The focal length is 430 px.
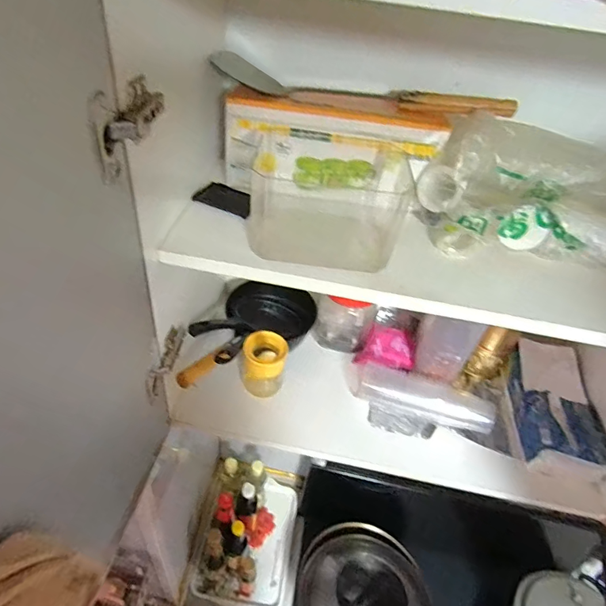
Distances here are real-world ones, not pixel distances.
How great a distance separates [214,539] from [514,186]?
0.979 m

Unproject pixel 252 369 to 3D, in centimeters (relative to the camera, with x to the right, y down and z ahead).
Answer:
(-7.9, 10.2, 66.0)

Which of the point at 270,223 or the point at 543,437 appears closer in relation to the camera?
the point at 270,223

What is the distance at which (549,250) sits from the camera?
536mm

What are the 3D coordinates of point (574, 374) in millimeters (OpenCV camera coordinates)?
(456, 120, 742)

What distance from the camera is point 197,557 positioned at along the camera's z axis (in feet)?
3.815

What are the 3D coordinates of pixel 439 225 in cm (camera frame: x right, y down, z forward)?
(17.7, -10.1, 56.5)

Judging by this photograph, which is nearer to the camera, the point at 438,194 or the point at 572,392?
the point at 438,194

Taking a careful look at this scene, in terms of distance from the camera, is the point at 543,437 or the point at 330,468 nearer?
the point at 543,437

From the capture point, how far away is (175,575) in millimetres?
1103

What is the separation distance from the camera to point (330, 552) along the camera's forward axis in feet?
3.624

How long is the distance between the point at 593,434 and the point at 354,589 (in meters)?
0.694

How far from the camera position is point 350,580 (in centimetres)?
105.6

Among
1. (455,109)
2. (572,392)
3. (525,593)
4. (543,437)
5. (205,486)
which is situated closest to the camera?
(455,109)

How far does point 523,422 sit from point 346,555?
2.098 feet

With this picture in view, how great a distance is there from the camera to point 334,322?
0.775 metres

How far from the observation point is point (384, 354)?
0.758 m

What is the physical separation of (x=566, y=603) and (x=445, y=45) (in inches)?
46.96

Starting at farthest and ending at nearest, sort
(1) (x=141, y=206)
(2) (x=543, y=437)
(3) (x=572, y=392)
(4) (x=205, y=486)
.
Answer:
(4) (x=205, y=486)
(3) (x=572, y=392)
(2) (x=543, y=437)
(1) (x=141, y=206)

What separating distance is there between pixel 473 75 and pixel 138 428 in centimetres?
70.8

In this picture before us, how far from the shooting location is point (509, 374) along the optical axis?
0.760m

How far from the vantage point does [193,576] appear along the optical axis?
1139 millimetres

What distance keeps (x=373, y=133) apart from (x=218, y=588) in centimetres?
119.6
